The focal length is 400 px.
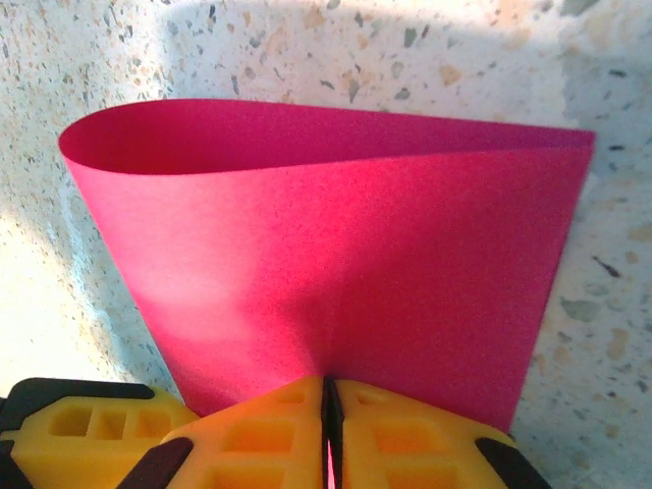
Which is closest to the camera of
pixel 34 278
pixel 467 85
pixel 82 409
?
pixel 467 85

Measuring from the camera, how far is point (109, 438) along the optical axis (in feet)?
0.396

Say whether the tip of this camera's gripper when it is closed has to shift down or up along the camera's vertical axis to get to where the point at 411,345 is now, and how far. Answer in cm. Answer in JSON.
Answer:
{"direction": "up", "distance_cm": 1.7}

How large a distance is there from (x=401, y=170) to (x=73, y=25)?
10.9 cm

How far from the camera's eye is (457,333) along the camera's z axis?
0.067 metres

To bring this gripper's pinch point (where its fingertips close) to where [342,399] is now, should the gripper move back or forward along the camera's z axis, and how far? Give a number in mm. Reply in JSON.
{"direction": "back", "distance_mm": 18}

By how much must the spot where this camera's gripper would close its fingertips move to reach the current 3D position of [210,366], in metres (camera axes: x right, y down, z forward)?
(-0.032, -0.003, 0.012)

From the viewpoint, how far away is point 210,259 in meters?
0.084

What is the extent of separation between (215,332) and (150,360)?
6.8cm

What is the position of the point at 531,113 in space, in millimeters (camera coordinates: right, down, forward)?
(27, -18, 52)

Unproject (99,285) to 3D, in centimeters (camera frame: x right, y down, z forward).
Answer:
(-9.0, 1.5, 15.5)

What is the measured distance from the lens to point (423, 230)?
0.206ft

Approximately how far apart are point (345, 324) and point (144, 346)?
10.2cm

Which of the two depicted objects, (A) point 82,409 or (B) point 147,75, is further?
(A) point 82,409

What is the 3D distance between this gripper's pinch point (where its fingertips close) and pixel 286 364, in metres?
0.013

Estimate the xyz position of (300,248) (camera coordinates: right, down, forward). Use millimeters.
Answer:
(-5, 0, 75)

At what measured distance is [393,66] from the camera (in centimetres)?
6.1

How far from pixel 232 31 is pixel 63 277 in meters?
0.151

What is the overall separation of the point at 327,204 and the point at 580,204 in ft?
0.121

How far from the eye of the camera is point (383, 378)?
0.080 metres

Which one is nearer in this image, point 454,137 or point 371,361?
point 454,137

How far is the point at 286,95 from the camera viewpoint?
0.075 meters

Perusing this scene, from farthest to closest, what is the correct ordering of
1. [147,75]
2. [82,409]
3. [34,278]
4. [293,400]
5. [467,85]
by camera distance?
[34,278] > [82,409] > [147,75] > [293,400] > [467,85]

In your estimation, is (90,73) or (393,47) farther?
(90,73)

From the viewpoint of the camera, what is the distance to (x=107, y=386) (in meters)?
0.128

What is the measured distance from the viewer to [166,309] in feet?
0.326

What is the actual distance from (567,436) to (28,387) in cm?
14.2
